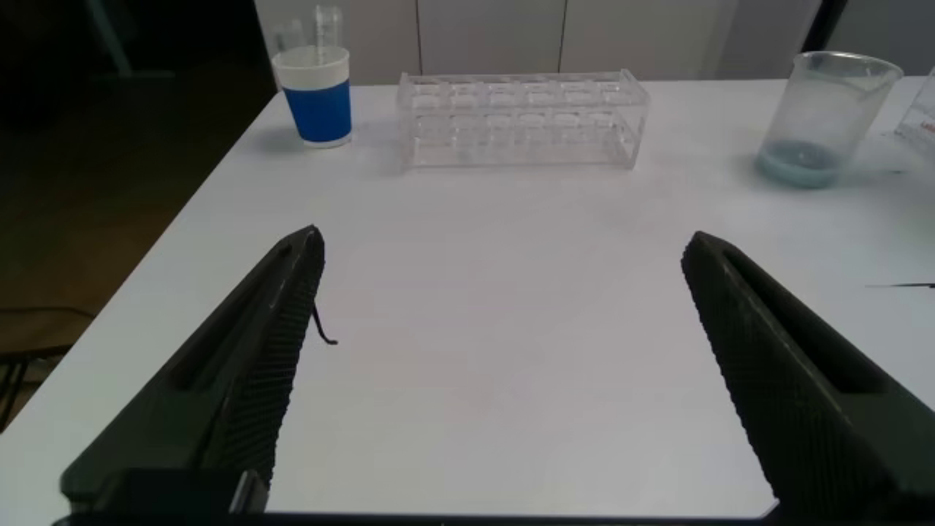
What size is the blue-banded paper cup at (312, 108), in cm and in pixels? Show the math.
True size ≈ 10.3 cm
Opposite edges: (310, 45), (314, 146)
Size in the image = √((314 - 310)² + (146 - 45)²) = 101 px
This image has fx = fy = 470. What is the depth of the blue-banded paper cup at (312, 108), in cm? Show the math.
Depth = focal length × true size / size in the image = 470 × 10.3 / 101 = 47.9 cm
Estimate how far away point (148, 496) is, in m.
0.058
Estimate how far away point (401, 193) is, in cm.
45.1
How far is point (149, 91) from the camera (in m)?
2.679
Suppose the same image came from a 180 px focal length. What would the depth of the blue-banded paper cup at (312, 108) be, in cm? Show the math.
Depth = focal length × true size / size in the image = 180 × 10.3 / 101 = 18.4 cm
